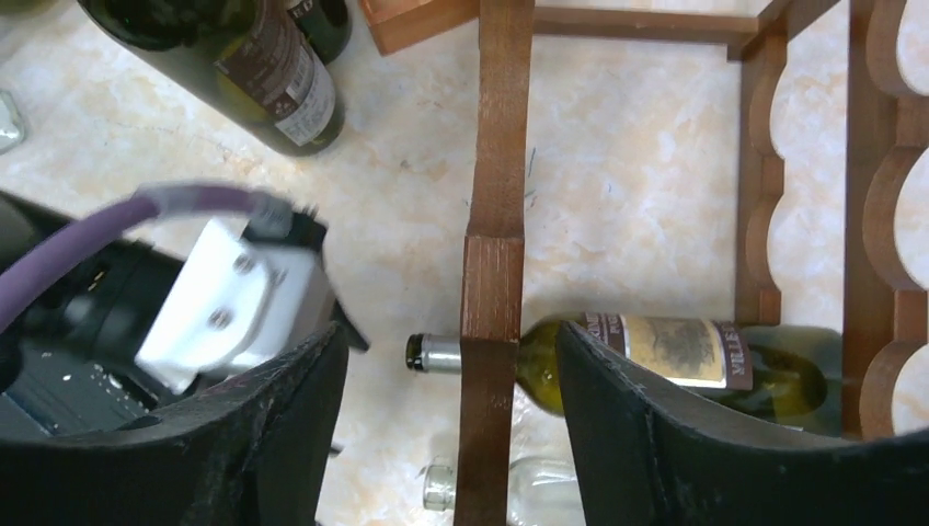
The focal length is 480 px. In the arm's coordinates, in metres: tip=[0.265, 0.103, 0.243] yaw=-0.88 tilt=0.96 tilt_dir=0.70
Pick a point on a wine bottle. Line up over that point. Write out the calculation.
Wine bottle: pixel (227, 46)
Where the gripper would land: (452, 331)
Gap right in the image ≈ -0.111 m
Gap up in the image ≈ 0.132 m
Image right, in the arm's axes = (cos(yaw), sin(yaw)) = (cos(-0.88), sin(-0.88)) = (0.637, -0.771)
Image up, in the arm's axes = (-sin(yaw), cos(yaw)) = (0.771, 0.637)
Move = gap right × image right + gap up × image up = -0.111 × (0.637, -0.771) + 0.132 × (0.771, 0.637) = (0.031, 0.170) m
Goal = tip + move = (0.265, 0.103) + (0.031, 0.170) = (0.296, 0.273) m
Distance to move = √(0.031² + 0.170²) = 0.173 m
Lined up already (within 0.02 m)? 0.173 ≥ 0.02, so no
